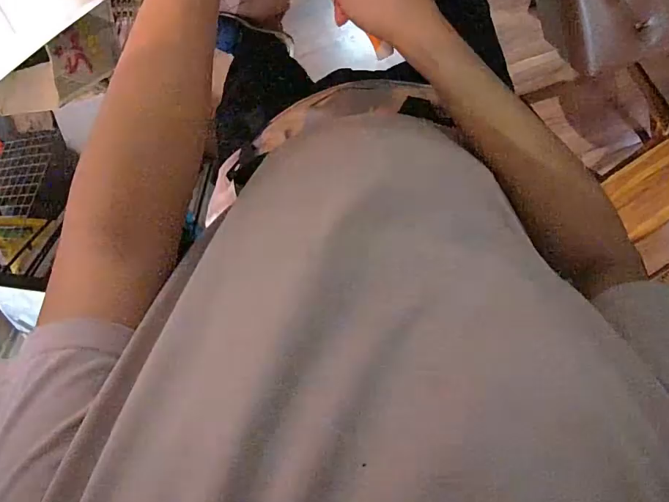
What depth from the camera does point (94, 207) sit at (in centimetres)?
25.5

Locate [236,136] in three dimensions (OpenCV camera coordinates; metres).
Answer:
(-0.137, -0.159, 0.603)

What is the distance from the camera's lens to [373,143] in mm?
313

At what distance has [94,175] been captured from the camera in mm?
258

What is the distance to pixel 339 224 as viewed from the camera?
0.832 ft

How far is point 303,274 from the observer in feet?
0.759

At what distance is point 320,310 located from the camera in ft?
0.723

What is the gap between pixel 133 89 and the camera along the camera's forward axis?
0.871ft

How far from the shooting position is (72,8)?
0.343m

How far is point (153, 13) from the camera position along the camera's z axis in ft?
0.864
